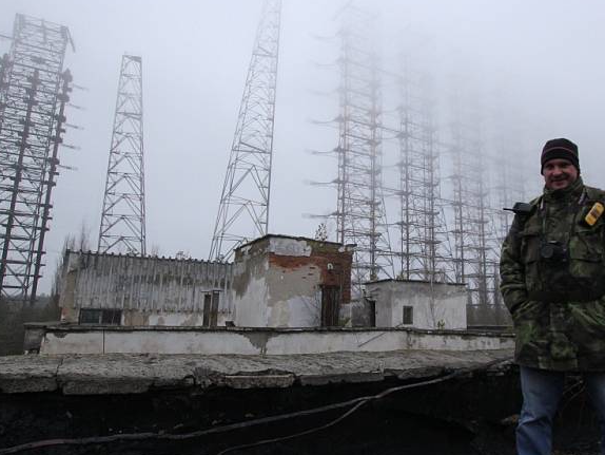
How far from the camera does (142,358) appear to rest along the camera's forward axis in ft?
8.91

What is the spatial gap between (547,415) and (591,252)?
0.89 meters

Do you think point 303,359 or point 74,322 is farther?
point 74,322

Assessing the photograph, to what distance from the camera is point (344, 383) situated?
8.50ft

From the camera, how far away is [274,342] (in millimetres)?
7669

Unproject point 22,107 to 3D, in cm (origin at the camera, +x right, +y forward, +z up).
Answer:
(-2044, 3004, 873)

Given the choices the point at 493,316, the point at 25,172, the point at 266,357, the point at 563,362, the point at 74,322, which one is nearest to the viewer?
the point at 563,362

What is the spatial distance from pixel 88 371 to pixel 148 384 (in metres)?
0.32

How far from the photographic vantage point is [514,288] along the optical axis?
2479 mm

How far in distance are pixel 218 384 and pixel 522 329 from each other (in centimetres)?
172

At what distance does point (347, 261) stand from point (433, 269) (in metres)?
19.1

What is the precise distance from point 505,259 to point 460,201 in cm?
4219

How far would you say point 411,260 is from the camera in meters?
34.2

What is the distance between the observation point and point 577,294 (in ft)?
7.25

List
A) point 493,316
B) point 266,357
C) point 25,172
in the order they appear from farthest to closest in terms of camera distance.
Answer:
point 493,316 > point 25,172 > point 266,357

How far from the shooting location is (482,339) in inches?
341

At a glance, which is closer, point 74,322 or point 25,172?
point 74,322

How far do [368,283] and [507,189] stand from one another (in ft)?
118

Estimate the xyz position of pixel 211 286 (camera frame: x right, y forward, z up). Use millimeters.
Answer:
(-4147, 18695, -2706)

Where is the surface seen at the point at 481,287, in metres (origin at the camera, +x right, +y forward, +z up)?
(16.10, 37.71, -5.48)

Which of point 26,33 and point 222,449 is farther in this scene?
point 26,33

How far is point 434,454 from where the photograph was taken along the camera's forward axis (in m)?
2.80

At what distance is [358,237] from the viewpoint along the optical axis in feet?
107
